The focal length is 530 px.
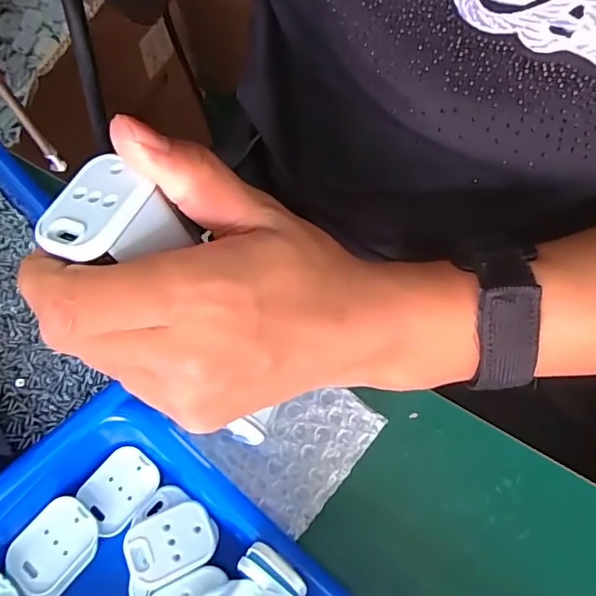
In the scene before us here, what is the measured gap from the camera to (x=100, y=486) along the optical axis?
0.878 ft

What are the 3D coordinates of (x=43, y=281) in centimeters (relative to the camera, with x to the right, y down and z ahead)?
(-7.5, -0.5, 15.6)

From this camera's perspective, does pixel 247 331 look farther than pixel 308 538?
No

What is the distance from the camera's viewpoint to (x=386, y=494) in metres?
0.27

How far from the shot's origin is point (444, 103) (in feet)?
0.74

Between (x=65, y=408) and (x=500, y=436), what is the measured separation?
23.2 centimetres

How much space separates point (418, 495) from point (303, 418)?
0.07m

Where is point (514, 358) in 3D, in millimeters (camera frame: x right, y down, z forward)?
(86, 24, 212)

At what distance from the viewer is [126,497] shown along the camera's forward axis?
266mm

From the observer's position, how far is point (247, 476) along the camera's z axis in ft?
0.90

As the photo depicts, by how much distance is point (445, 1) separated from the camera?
0.18 m

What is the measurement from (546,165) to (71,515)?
265mm

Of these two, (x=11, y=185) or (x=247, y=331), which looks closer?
(x=247, y=331)

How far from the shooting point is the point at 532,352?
0.687 feet

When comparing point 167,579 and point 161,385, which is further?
point 167,579

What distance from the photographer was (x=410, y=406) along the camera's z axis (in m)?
0.29

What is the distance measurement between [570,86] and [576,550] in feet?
0.73

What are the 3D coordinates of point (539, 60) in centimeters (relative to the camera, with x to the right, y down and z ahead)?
(8.0, -7.9, 17.5)

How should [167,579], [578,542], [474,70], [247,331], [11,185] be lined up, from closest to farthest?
1. [247,331]
2. [474,70]
3. [167,579]
4. [578,542]
5. [11,185]

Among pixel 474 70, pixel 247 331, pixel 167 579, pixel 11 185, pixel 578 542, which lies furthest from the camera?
pixel 11 185

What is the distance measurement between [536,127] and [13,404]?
0.28 meters

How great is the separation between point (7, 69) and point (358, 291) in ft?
2.86

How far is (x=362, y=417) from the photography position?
27.2cm
